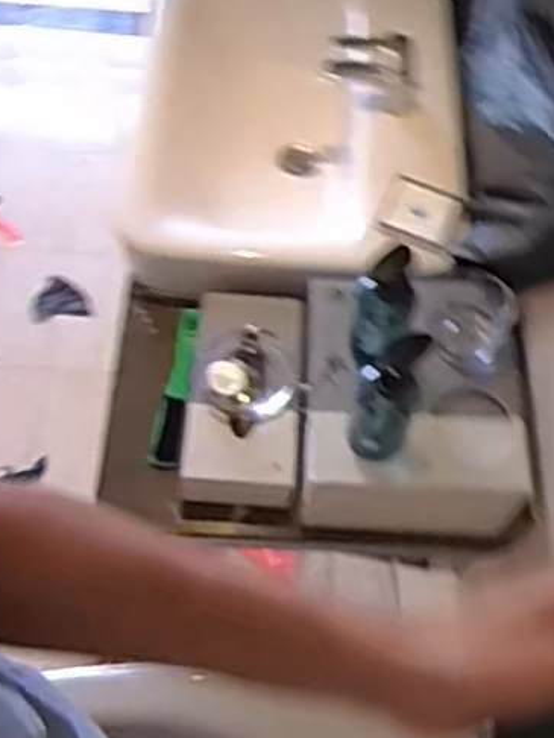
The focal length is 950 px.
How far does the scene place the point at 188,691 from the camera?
45.04 inches

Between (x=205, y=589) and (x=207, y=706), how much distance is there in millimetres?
738

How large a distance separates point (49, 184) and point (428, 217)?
1468 mm

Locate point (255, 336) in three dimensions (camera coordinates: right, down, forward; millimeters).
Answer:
(-25, -39, 1111)

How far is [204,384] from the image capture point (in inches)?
42.60

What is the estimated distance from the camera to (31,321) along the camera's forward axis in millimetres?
2073

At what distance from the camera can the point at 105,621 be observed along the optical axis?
48.9 cm

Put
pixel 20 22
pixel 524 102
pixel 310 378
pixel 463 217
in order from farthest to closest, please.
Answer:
1. pixel 20 22
2. pixel 463 217
3. pixel 310 378
4. pixel 524 102

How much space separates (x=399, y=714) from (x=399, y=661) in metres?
0.03

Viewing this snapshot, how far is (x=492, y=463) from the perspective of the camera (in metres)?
1.01

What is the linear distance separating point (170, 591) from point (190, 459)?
600 millimetres

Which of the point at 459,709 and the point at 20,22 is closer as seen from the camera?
the point at 459,709

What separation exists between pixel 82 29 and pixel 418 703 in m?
2.53

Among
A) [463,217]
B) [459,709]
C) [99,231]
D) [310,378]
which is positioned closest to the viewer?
[459,709]

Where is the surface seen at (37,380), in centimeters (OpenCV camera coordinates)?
(-49.4, 2.1, 198.2)

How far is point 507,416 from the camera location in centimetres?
103.2

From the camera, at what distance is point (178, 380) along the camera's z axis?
1.15 meters

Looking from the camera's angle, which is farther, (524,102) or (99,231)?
(99,231)

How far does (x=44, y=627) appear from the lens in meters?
0.50

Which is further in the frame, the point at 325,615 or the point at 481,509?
the point at 481,509

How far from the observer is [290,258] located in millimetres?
1214

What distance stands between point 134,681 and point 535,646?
0.82 m

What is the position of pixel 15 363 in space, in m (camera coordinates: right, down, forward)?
(-0.549, -0.013, 2.019)
